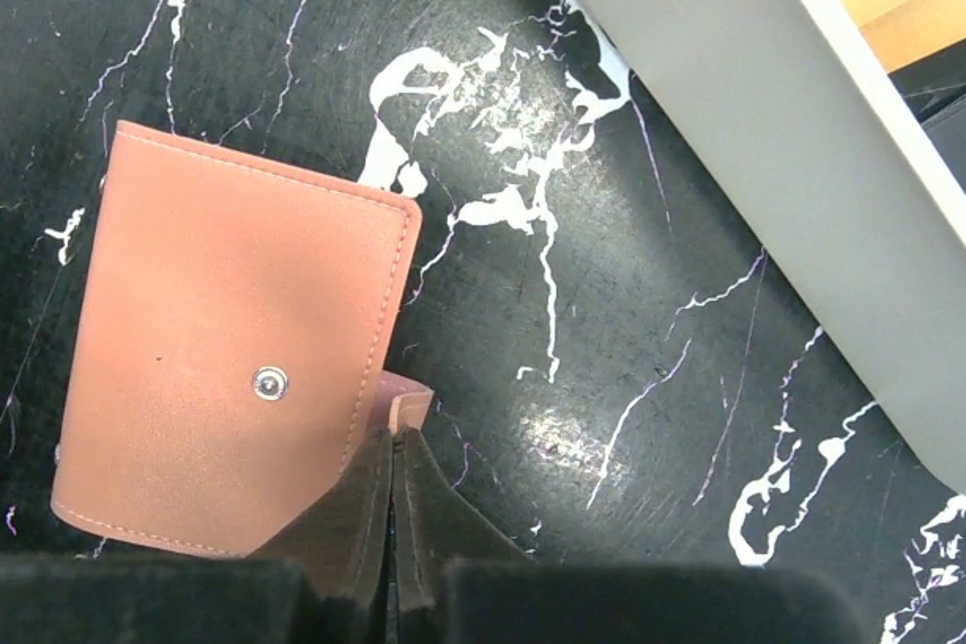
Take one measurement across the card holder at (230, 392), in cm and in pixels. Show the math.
True span ≈ 8.9 cm
Edges: (81, 323), (429, 390)
Apparent span = √((429 - 81)² + (390 - 323)²) = 354 px
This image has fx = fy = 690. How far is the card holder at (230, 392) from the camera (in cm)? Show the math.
Distance from the camera = focal length · true span / apparent span = 690 · 8.9 / 354 = 17.3 cm
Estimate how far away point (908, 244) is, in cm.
11.4
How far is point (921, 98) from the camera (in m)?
0.16
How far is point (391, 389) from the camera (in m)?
0.18
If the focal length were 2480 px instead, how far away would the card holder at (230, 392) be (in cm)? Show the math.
Distance from the camera = focal length · true span / apparent span = 2480 · 8.9 / 354 = 62.4 cm
